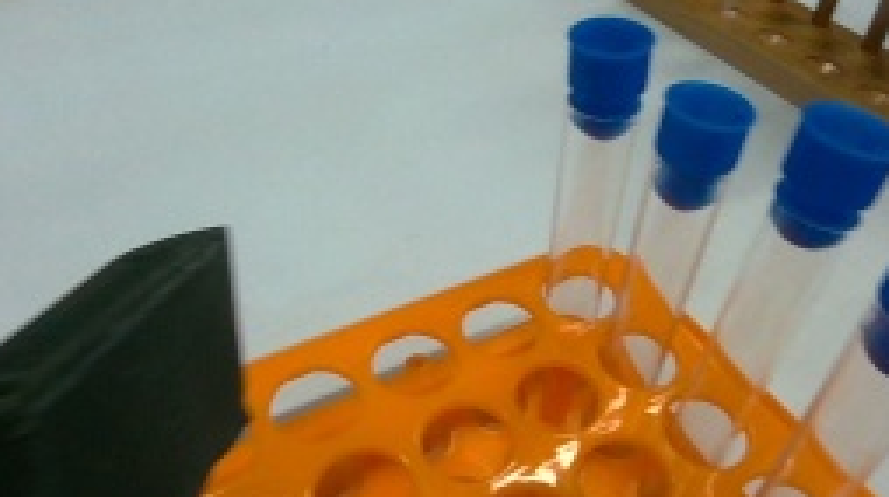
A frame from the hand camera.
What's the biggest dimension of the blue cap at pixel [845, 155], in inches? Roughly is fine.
1 in

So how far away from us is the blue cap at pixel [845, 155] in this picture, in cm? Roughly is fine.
11 cm

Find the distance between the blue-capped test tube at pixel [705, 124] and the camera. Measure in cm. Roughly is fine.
13 cm

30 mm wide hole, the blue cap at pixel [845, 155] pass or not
Yes

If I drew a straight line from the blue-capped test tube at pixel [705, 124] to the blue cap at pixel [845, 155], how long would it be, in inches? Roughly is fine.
1 in

